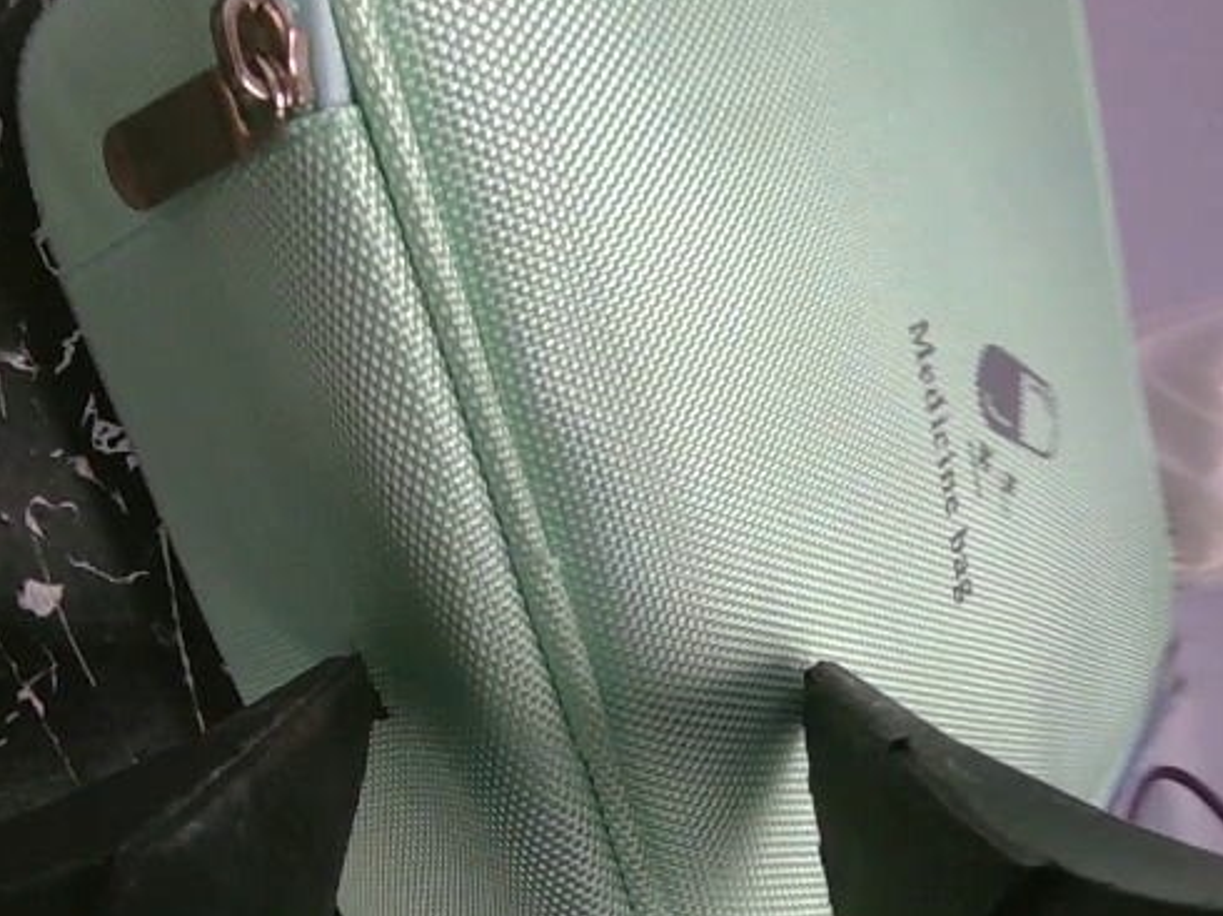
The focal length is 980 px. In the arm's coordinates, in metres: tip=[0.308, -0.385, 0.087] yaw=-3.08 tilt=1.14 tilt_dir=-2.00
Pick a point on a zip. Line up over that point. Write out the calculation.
Zip: pixel (225, 111)
Where the gripper would land: (580, 681)
Offset right in the picture: about -0.060 m
Offset up in the picture: about 0.067 m
Picture right, in the arm's axes = (cos(yaw), sin(yaw)) = (cos(-3.08), sin(-3.08)) = (-0.998, -0.062)
Picture up, in the arm's axes = (-sin(yaw), cos(yaw)) = (0.062, -0.998)
Move = offset right * picture right + offset up * picture up = -0.060 * (-0.998, -0.062) + 0.067 * (0.062, -0.998) = (0.064, -0.063) m
New position = tip + move = (0.308, -0.385) + (0.064, -0.063) = (0.372, -0.448) m
Length of the move = sqrt(0.064^2 + (-0.063)^2) = 0.090 m
Lined up before moving (within 0.02 m)? 0.090 >= 0.02, so no
